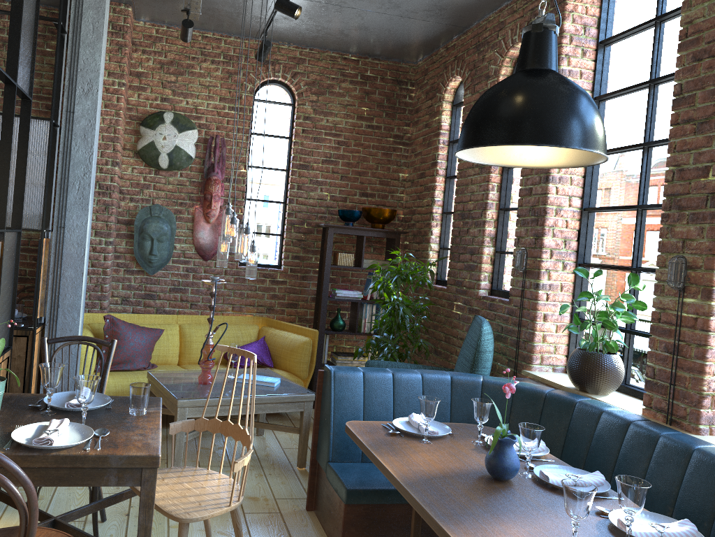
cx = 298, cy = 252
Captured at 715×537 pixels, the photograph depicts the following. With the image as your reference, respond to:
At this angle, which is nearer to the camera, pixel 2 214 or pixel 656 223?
pixel 2 214

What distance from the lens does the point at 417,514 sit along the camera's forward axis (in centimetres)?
263

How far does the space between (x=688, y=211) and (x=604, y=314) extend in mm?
771

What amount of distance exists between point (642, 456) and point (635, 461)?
0.04 metres

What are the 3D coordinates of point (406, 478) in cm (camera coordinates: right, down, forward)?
(39, 82, 225)

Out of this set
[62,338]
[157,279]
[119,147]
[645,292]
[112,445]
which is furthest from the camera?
[157,279]

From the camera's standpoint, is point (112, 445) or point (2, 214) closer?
point (112, 445)

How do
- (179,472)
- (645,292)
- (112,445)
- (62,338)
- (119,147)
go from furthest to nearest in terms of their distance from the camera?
(119,147)
(645,292)
(62,338)
(179,472)
(112,445)

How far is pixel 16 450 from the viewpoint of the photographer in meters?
2.02

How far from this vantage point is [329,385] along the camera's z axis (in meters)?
3.28

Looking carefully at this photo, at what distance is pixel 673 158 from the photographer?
2.83m

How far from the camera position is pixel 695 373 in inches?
103

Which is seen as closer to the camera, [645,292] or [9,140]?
[9,140]

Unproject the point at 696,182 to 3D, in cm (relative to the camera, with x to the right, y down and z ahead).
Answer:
(174, -31, 270)

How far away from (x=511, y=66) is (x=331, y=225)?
1.96m

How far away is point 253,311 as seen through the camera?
18.9 feet

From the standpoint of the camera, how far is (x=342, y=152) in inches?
232

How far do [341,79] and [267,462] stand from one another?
3564 millimetres

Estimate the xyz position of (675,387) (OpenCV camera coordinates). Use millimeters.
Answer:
(1673, 596, 2732)

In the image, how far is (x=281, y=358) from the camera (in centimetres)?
526

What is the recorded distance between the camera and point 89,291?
16.7 ft

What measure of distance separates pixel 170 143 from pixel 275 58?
50.5 inches

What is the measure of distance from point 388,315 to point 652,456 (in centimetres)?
250
